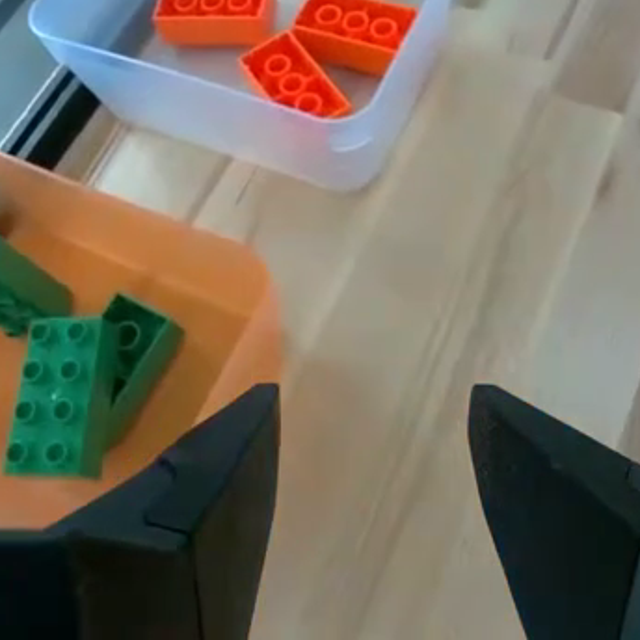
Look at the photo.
### To drag the orange block @ x=216, y=13 away from the red-orange block @ x=352, y=26, should I pull it rightward in the picture? Return JSON.
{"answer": "no"}

### Two claims: the red-orange block @ x=352, y=26 is to the left of the orange block @ x=216, y=13, or the red-orange block @ x=352, y=26 is to the right of the orange block @ x=216, y=13, from the camera's view. Which direction appears in the false claim: left or right? Return JSON.
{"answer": "left"}

